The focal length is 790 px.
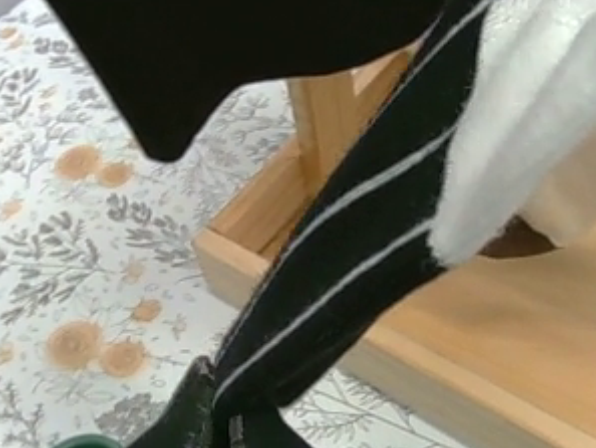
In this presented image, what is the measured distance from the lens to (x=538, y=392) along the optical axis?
17.89 inches

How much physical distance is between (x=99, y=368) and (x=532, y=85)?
1.505 feet

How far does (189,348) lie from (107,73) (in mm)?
235

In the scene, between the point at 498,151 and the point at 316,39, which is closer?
the point at 498,151

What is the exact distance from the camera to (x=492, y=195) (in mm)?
98

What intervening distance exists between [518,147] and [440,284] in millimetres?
422

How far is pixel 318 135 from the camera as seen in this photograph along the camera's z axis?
1.695 ft

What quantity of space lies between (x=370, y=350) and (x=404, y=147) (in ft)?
1.143

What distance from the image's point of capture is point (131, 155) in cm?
64.4

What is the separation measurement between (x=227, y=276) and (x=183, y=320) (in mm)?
54

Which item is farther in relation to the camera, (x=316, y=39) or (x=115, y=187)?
(x=115, y=187)

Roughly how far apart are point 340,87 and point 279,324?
41.4cm

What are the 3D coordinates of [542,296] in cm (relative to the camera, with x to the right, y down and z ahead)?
(14.9, 4.5, 49.5)

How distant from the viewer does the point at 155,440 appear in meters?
0.098

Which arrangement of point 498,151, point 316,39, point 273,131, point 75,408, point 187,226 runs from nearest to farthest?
1. point 498,151
2. point 316,39
3. point 75,408
4. point 187,226
5. point 273,131

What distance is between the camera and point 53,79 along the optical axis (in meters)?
0.728

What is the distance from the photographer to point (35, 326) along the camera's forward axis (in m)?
0.543

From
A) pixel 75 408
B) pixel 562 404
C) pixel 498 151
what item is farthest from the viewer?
pixel 75 408

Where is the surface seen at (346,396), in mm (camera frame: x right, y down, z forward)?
(28, 104, 475)

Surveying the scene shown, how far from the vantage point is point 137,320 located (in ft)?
1.752

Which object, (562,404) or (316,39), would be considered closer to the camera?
(316,39)

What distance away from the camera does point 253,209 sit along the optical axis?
0.523 meters

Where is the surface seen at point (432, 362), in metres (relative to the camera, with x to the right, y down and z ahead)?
(0.071, 0.074, 0.425)
